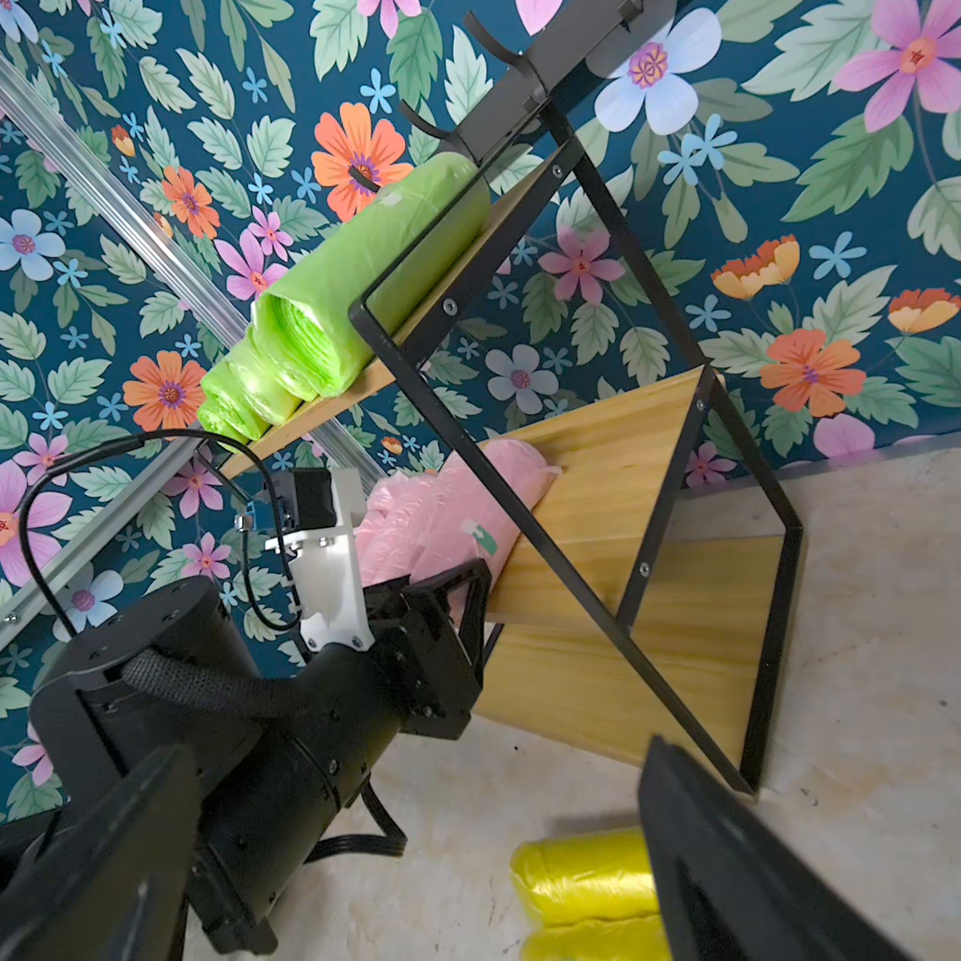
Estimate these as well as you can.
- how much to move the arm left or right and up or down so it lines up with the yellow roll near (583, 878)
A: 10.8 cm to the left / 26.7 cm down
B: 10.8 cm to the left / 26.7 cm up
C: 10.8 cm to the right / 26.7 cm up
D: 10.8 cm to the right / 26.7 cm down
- D
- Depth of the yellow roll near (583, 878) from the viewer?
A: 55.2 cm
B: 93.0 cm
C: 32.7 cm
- C
